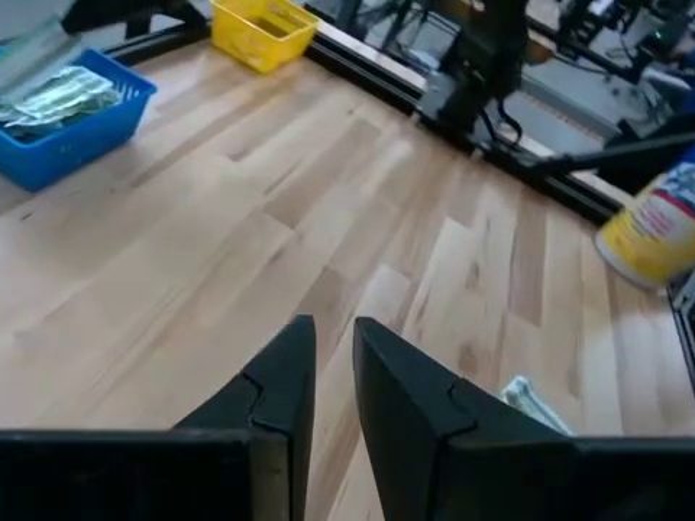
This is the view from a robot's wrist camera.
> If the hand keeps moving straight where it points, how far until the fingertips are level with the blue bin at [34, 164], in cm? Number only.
25.5
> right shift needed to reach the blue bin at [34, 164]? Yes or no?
No.
